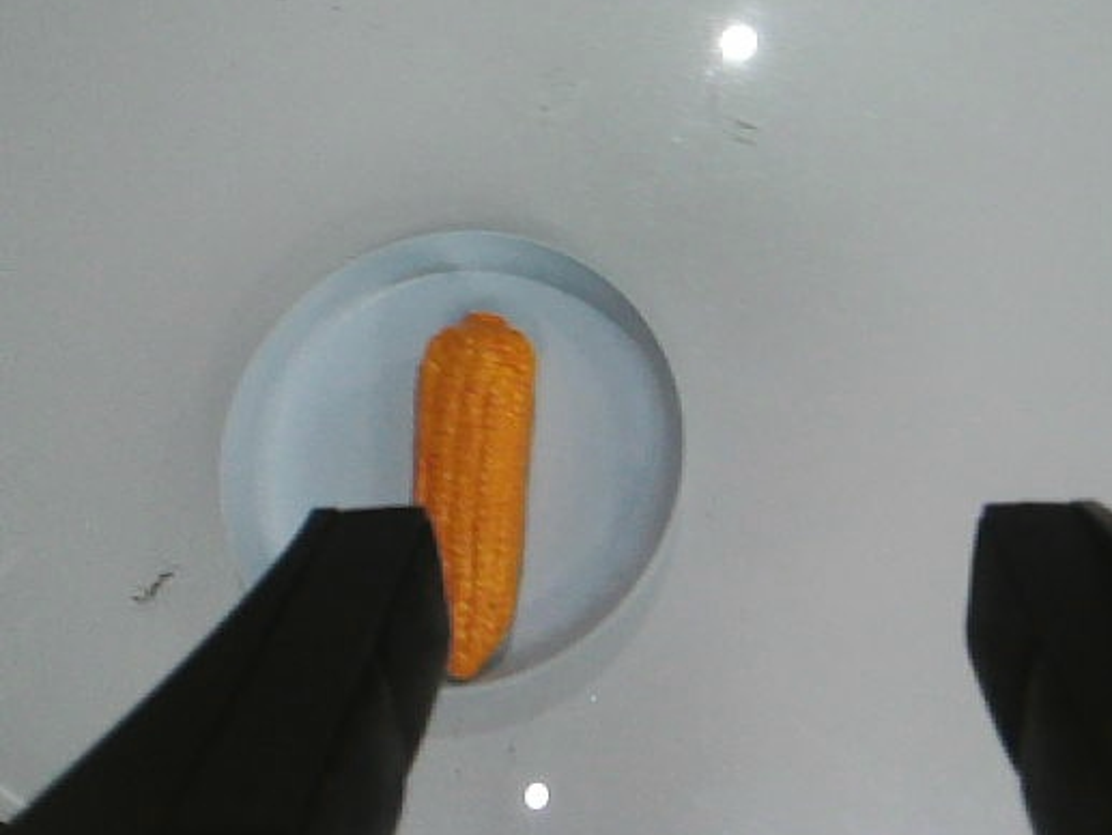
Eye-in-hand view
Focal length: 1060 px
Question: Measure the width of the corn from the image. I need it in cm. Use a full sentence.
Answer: The span of the corn from edge to edge is 4.1 cm.

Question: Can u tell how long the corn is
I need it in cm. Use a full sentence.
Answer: The longest side of the corn is approximately 13.7 cm.

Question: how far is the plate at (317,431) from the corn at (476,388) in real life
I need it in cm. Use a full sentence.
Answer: A straight line from the corn at (476,388) to the plate at (317,431) would be 8.4 cm long.

